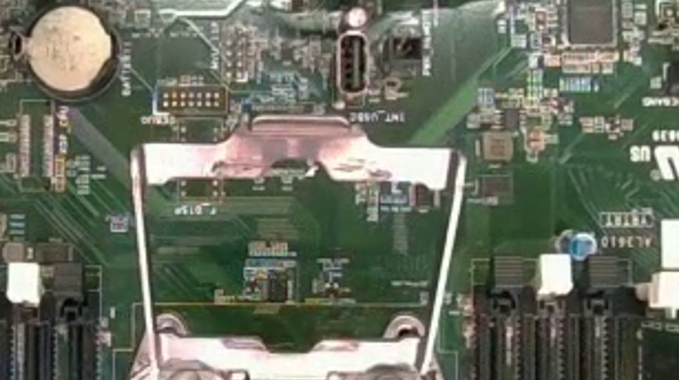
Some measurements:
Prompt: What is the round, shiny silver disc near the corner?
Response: It is a coin cell battery sitting in a black holder.

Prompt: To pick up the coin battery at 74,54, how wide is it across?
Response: 2.3 cm.

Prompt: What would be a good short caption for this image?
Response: Close-up of a computer motherboard

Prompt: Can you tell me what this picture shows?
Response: It is a close-up view of a green circuit board with a silver metal bracket in the middle, black slots at the lower left and right, and many small electronic components.

